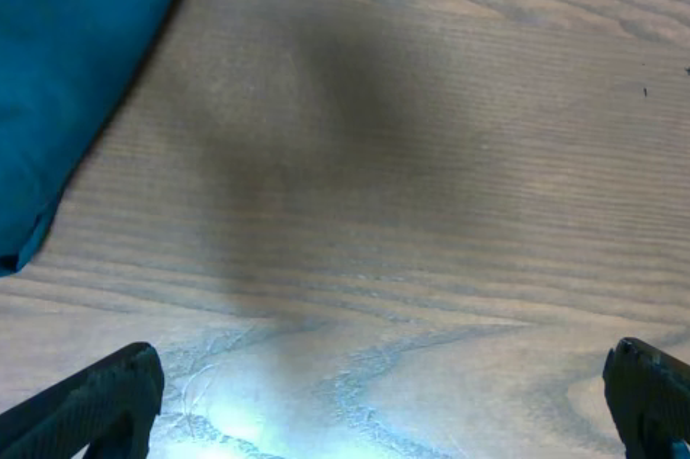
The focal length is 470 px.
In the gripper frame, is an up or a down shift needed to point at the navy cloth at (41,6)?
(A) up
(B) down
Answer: A
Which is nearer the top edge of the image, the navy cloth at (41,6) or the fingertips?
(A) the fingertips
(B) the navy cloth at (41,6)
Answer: B
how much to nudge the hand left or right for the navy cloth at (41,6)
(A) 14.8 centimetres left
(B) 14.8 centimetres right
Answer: A
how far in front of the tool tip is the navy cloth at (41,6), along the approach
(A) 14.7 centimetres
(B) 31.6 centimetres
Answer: A
